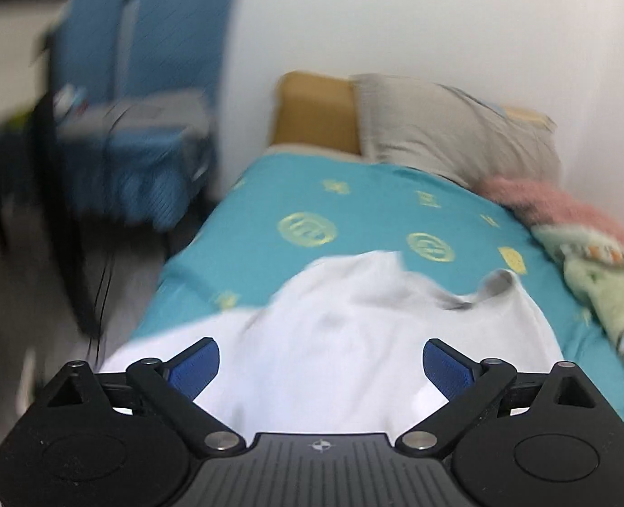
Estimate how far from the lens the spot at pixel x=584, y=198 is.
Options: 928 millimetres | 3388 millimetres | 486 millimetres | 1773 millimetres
928 millimetres
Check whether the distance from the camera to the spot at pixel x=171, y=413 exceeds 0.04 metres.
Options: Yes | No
Yes
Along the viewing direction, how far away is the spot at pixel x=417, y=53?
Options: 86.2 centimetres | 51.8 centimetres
86.2 centimetres
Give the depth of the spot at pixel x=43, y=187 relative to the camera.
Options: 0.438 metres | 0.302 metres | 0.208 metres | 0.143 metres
0.438 metres
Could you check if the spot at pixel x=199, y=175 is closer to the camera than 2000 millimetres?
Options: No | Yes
Yes
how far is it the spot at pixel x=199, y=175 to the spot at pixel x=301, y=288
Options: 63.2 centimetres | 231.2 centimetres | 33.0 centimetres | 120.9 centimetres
63.2 centimetres
